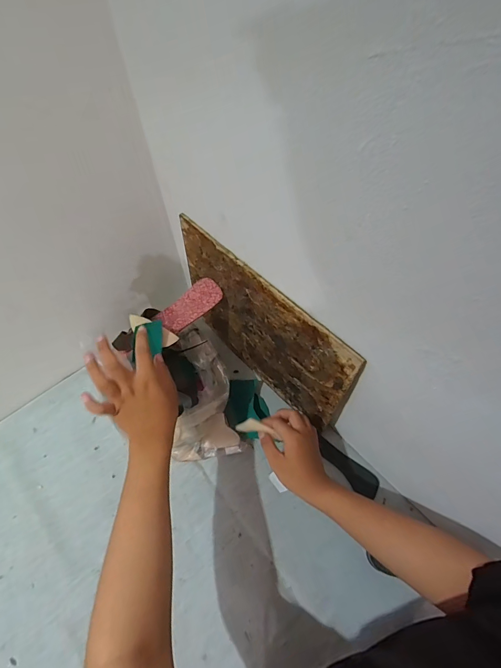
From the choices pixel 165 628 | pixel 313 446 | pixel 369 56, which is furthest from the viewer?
pixel 313 446

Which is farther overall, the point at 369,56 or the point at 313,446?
the point at 313,446

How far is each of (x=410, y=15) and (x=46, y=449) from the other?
734 mm

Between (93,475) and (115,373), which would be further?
(93,475)

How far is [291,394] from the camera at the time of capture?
61.7 cm

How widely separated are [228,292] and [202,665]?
527mm

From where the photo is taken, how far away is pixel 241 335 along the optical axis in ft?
2.08

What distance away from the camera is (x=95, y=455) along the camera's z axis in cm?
61.1

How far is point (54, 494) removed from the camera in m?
0.58

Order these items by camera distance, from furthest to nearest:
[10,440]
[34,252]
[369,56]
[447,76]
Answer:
[10,440] → [34,252] → [369,56] → [447,76]

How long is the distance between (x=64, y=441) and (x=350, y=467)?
0.51 metres

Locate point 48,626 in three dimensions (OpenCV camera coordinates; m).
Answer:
(-0.287, 0.416, 0.486)

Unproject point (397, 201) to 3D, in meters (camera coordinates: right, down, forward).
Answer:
(0.109, -0.098, 0.254)

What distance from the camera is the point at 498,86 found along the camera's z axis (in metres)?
0.17

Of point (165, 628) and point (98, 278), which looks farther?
point (98, 278)

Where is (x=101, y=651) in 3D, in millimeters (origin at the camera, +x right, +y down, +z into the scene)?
(-122, 258, 278)

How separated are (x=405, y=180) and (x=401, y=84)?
0.06m

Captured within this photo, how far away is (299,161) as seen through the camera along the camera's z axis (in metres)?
0.30

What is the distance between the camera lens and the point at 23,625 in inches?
19.09

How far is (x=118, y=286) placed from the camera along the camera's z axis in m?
0.66

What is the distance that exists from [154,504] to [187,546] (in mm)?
227

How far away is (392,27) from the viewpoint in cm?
19.1

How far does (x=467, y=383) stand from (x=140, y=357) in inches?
14.01
